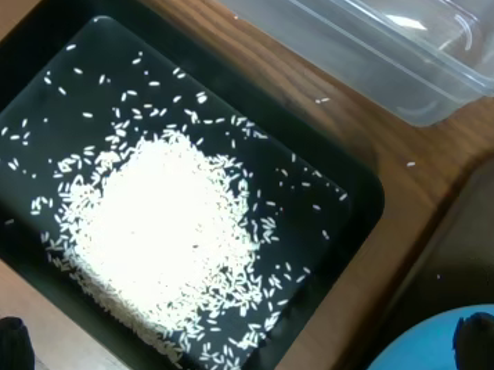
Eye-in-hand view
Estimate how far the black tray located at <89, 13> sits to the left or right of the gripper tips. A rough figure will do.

Left 12 centimetres.

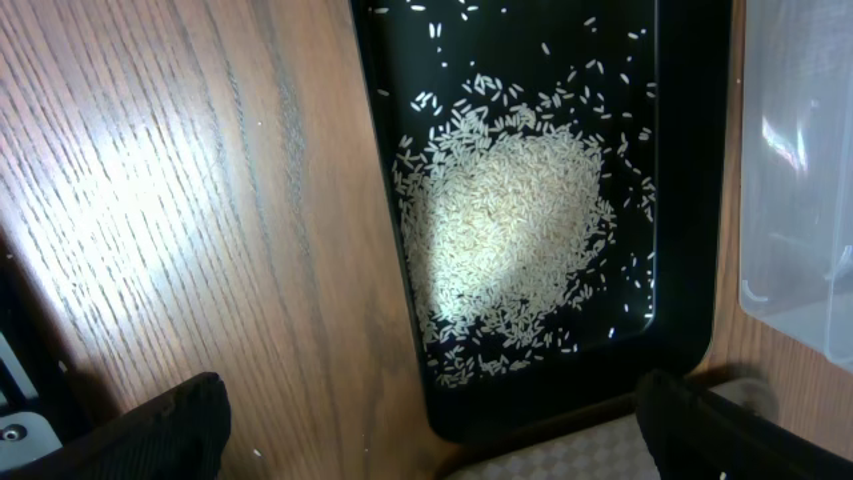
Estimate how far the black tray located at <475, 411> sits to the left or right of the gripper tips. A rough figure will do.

Right 3 centimetres.

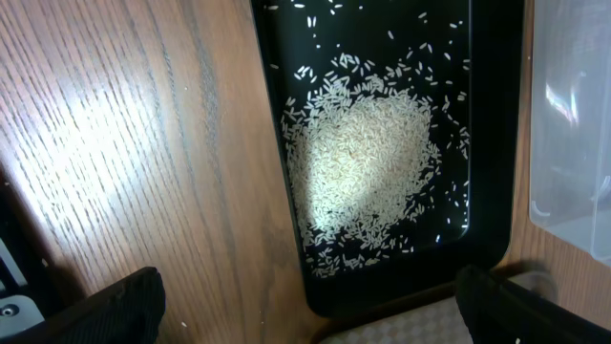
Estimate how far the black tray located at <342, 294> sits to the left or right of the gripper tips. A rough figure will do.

Right 3 centimetres.

